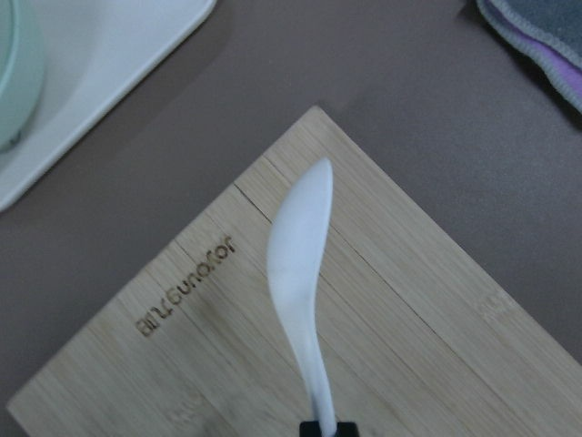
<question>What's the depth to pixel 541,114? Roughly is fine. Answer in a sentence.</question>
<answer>Its depth is about 24 centimeters.</answer>
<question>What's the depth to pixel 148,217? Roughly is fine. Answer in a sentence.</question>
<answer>Its depth is about 25 centimeters.</answer>
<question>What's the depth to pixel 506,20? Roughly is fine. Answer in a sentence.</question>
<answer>Its depth is about 24 centimeters.</answer>
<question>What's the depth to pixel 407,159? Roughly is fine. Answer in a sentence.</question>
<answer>Its depth is about 24 centimeters.</answer>
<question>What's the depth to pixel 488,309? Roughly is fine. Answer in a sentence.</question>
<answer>Its depth is about 22 centimeters.</answer>
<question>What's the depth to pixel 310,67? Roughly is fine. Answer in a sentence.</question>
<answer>Its depth is about 25 centimeters.</answer>
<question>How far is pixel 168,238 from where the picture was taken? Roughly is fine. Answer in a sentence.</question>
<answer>That's 25 centimeters.</answer>
